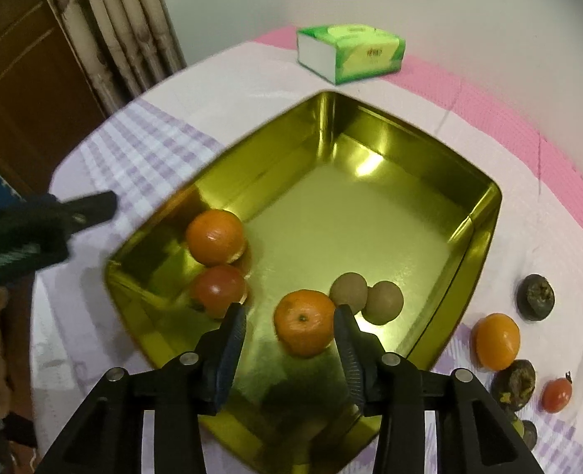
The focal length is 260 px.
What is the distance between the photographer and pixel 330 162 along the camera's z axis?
8.71 inches

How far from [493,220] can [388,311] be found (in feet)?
0.32

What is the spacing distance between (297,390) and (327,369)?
23mm

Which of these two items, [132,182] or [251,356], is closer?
[251,356]

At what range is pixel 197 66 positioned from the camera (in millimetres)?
370

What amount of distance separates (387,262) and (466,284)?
0.202 feet

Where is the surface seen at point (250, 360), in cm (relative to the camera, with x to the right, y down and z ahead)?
(-2.6, 7.9, 14.9)

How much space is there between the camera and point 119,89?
761 millimetres

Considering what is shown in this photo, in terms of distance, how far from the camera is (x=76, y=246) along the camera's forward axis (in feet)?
0.66

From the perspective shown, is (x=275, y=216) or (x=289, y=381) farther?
(x=275, y=216)

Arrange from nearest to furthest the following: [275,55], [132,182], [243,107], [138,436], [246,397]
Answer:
[138,436] < [246,397] < [132,182] < [243,107] < [275,55]

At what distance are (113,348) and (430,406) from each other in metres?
0.21

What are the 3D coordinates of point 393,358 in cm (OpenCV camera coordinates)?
(3.4, 4.0, 7.2)

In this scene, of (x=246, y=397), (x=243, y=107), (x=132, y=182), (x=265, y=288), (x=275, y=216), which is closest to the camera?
(x=246, y=397)

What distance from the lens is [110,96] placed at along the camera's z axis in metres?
0.74

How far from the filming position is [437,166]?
180 millimetres

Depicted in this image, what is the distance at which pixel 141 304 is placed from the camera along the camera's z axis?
16.2cm

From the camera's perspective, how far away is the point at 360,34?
25.7 cm

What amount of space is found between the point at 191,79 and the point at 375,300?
0.42 meters

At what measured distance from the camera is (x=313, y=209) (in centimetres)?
19.8

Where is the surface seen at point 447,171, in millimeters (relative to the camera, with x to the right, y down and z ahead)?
(126, -54, 175)

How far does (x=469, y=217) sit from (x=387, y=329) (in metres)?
0.12

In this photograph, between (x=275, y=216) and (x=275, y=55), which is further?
(x=275, y=55)
